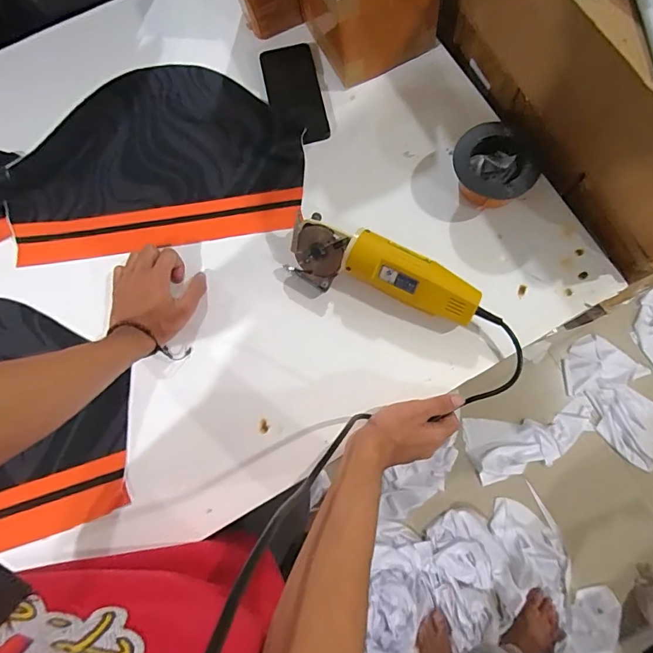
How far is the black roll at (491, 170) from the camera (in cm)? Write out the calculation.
Edges: (452, 164), (537, 164)
True span across the view ≈ 11.3 cm
Span in the image = 537 - 452 = 85 px
Focal length ≈ 450 px
Depth = focal length × true span / span in the image = 450 × 11.3 / 85 = 59.8 cm
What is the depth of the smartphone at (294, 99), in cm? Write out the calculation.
Edges: (283, 47), (306, 143)
True span across the view ≈ 14.6 cm
Span in the image = √((306 - 283)² + (143 - 47)²) = 99 px
Depth = focal length × true span / span in the image = 450 × 14.6 / 99 = 66.4 cm
